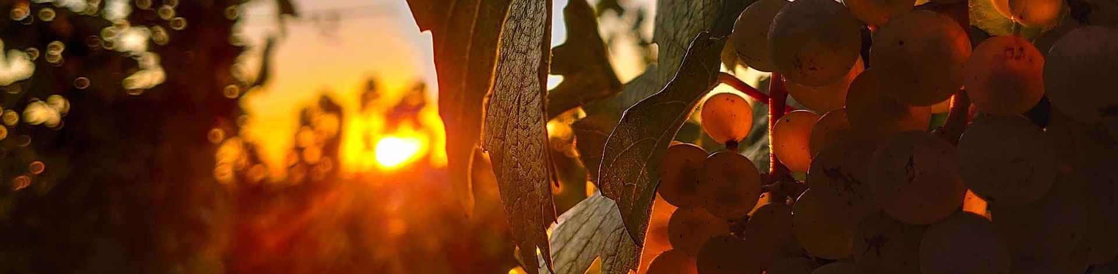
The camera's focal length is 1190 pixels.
Q: I want to know how far the grape at (1006,160) is from the camera. No need to be exact.
A: about 18 cm
Q: I want to know how far the surface at (1109,97) is from the camera. No need to be exact.
A: about 17 cm
Q: I want to know how far the surface at (688,171) is from the camera. No need to be exact.
A: about 23 cm
Q: I want to know how far the surface at (908,195) is from the camera. No need to be exact.
A: about 18 cm
Q: I want to know how far the surface at (789,137) is from the camera. No need to be exact.
A: about 23 cm
Q: How far would I have to move to get from the surface at (688,171) to the grape at (1006,160) in a straight line? No need to be exact.
A: about 7 cm
Q: What is the Euclidean distance between the surface at (1109,97) and the surface at (789,137)? No need to be exact.
A: about 7 cm
